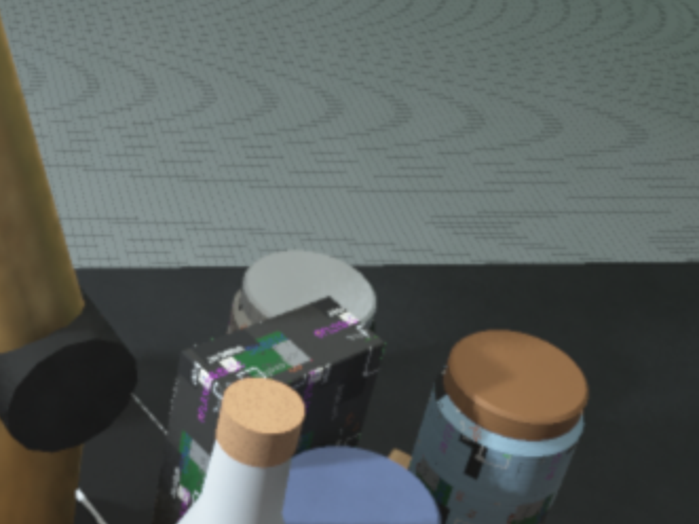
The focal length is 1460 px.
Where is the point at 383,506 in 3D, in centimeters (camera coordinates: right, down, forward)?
(1.5, 10.5, 63.3)

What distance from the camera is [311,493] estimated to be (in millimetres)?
630

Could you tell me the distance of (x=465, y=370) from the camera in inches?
27.72

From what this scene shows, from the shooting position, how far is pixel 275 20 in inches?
108.47

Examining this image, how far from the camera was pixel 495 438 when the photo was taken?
0.694 metres

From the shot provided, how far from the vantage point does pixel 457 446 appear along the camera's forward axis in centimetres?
70.3

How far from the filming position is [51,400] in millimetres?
614

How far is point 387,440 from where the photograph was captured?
881 mm

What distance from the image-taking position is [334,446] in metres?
0.658
